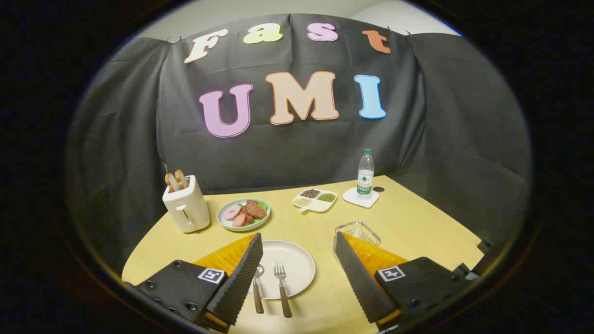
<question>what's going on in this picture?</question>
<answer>a gripper reaches over a light wooden table set with tableware and food, with colourful letters on a black cloth behind it.</answer>
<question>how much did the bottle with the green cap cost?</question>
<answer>can't tell from the photo</answer>
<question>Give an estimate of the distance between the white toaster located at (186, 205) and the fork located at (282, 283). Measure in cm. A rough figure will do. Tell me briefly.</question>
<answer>Straight line: 40 centimeters.</answer>
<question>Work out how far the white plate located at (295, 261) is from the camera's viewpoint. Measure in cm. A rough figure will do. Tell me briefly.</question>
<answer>Estimated at 32 centimeters.</answer>
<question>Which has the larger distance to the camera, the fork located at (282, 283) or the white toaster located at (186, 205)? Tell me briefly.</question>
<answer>That's the white toaster.</answer>
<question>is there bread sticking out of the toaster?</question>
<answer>yes, there's bread poking out of the top.</answer>
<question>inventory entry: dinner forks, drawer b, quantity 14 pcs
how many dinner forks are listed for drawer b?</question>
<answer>14 pcs</answer>
